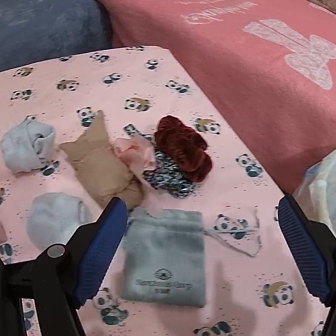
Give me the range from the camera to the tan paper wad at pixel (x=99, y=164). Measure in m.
I'd estimate 0.237 m.

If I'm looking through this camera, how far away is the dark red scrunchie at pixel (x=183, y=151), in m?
Roughly 0.246 m.

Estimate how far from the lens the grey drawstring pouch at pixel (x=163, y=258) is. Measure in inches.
About 8.1 in from the camera.

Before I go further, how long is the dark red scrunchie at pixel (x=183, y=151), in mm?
About 76 mm, I think.

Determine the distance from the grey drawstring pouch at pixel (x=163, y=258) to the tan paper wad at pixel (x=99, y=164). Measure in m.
I'd say 0.111 m.

